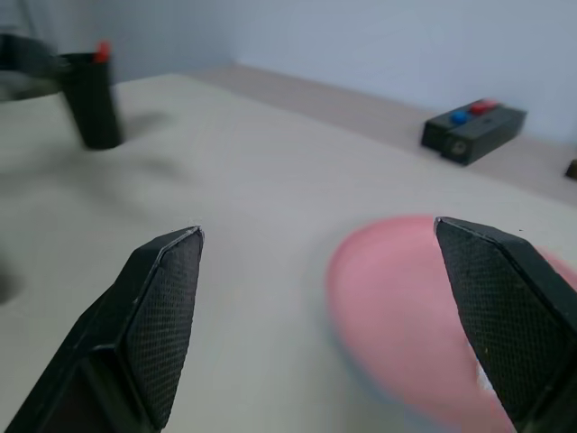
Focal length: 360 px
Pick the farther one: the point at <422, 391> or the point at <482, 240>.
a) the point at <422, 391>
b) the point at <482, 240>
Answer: a
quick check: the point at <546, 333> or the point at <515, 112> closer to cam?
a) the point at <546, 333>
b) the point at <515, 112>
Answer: a
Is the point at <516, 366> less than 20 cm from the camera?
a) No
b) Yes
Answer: b
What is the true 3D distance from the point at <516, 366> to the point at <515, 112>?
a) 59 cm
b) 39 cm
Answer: a
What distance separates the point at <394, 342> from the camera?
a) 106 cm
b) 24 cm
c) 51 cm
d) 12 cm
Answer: b
